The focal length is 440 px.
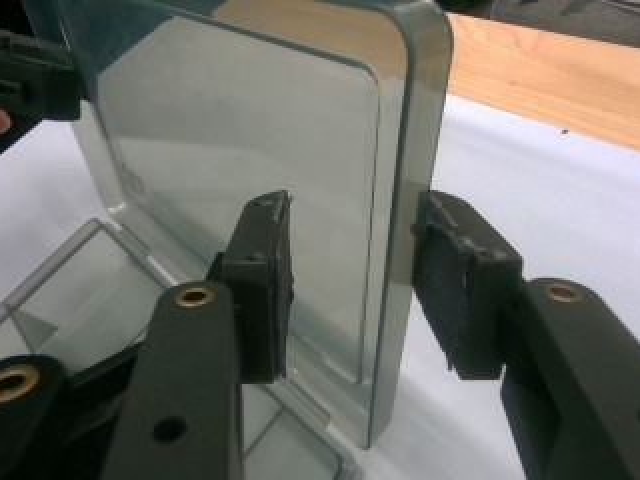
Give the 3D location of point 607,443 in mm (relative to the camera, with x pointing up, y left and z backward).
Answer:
(-22, -32, -48)

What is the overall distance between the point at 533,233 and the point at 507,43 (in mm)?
181

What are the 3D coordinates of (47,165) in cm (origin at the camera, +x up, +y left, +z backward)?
(6.4, 23.4, -37.1)

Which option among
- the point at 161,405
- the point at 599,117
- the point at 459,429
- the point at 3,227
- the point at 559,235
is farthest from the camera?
the point at 3,227

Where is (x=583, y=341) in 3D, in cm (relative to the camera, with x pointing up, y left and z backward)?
(-1.4, -3.7, -6.1)

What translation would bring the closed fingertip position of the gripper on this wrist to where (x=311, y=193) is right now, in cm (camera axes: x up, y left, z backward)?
(1.9, 1.2, -0.5)

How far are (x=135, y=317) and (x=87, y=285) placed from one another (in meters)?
0.061

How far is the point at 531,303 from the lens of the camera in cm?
7.1

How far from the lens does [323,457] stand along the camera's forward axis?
18.3cm

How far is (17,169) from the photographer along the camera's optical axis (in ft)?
1.252

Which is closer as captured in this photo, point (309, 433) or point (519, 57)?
point (309, 433)

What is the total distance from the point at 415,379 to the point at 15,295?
21.3cm

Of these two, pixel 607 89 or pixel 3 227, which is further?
pixel 3 227

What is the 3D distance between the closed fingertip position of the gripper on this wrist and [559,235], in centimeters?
13.9

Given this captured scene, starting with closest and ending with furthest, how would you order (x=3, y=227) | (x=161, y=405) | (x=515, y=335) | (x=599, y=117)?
(x=161, y=405), (x=515, y=335), (x=599, y=117), (x=3, y=227)

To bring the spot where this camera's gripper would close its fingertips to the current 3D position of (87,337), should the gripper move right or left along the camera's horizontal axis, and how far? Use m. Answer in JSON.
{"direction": "left", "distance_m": 0.120}

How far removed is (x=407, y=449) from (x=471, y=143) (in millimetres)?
167

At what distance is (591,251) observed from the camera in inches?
7.71

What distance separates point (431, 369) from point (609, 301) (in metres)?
0.080

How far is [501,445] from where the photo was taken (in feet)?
0.548

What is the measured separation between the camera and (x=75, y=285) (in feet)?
0.805

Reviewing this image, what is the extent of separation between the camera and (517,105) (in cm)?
28.2

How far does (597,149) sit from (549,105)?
6.5 centimetres

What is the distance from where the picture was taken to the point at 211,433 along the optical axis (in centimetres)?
4.7

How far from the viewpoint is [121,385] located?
66 millimetres

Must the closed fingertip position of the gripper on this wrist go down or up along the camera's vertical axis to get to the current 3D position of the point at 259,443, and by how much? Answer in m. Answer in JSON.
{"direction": "down", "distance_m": 0.084}

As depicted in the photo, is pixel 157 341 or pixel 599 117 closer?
pixel 157 341
